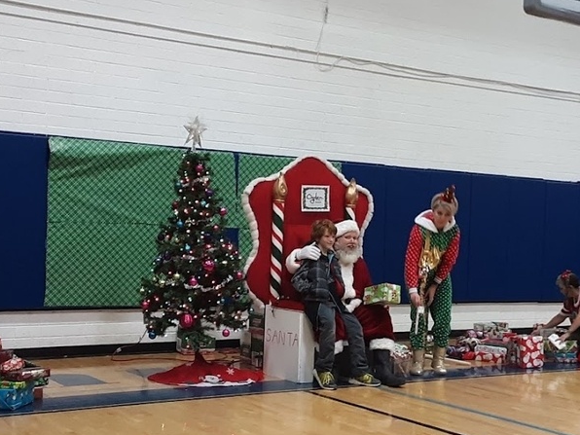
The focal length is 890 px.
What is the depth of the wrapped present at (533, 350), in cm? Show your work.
Edges: (531, 334), (531, 369)
Actual span ≈ 34.2 cm
Span in pixels = 369 − 334 = 35 px
Distance from the camera = focal length × actual span ÷ span in pixels = 890 × 34.2 ÷ 35 = 869.7 cm
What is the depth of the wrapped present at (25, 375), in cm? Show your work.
Edges: (0, 375), (50, 373)
Actual span ≈ 34.4 cm
Span in pixels = √((50 − 0)² + (375 − 373)²) = 50 px
Distance from the camera = focal length × actual span ÷ span in pixels = 890 × 34.4 ÷ 50 = 612.3 cm
